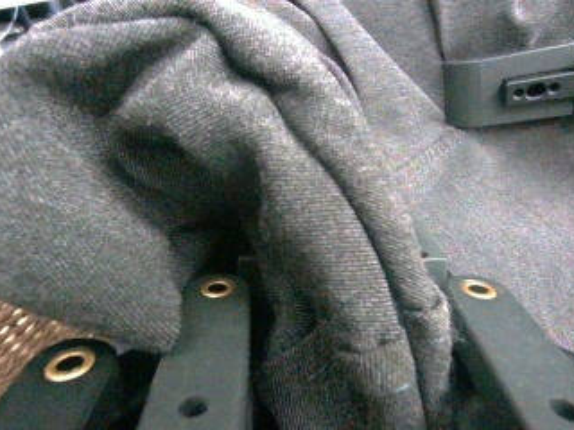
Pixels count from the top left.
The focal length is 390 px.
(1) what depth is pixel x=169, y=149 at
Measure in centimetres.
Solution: 6.4
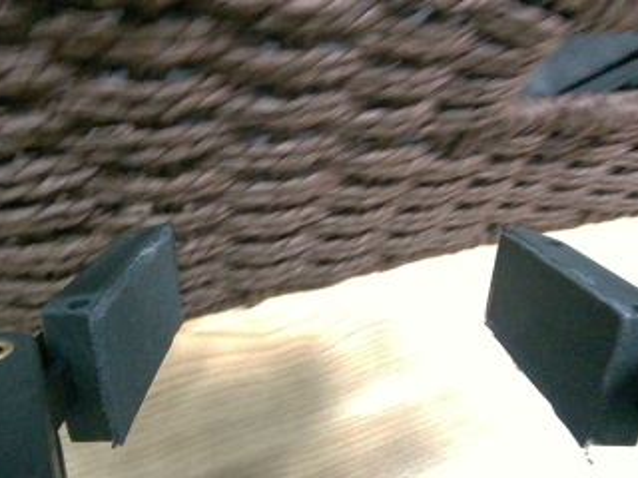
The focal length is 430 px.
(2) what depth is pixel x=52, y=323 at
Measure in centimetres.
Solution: 6.3
